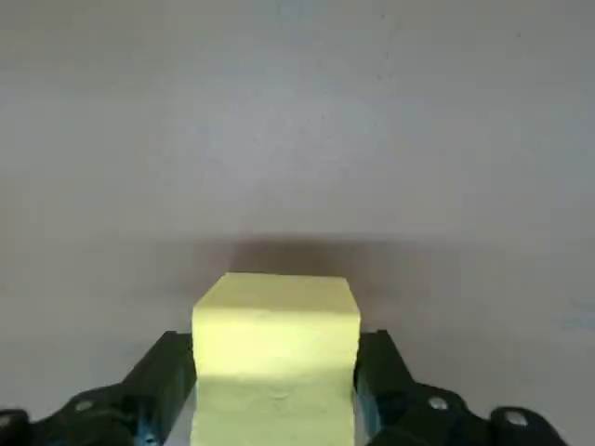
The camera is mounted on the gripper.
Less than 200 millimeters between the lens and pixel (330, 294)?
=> yes
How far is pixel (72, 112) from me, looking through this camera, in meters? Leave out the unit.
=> 0.18
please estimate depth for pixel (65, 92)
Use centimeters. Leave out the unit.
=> 18
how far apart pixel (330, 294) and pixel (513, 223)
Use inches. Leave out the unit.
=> 4
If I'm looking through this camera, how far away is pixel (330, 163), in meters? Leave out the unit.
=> 0.18
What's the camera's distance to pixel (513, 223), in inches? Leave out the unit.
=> 7
